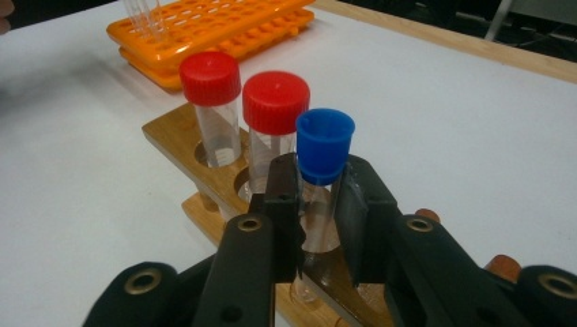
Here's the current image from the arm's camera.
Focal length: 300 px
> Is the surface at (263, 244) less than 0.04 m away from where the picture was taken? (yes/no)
no
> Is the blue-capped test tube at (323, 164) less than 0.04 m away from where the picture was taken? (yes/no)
no
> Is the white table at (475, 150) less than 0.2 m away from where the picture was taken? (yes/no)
no
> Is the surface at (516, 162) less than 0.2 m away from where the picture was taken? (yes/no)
no
